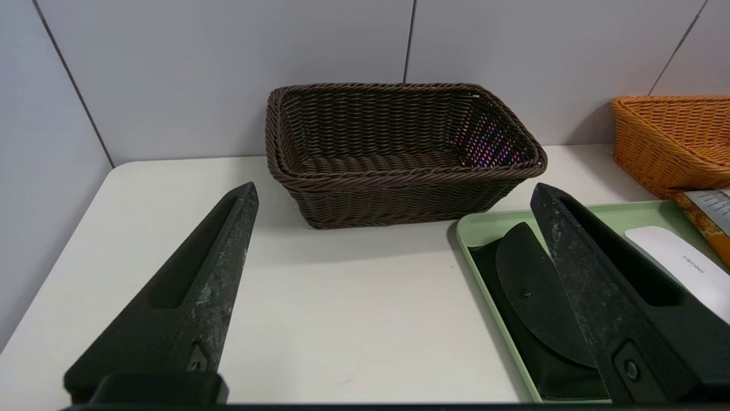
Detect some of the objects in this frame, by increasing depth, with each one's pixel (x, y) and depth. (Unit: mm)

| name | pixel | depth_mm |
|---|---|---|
| black round object | [530, 280] | 347 |
| orange snack bag | [709, 210] | 431 |
| green plastic tray | [481, 229] | 442 |
| orange wicker basket | [669, 145] | 462 |
| dark brown wicker basket | [352, 154] | 529 |

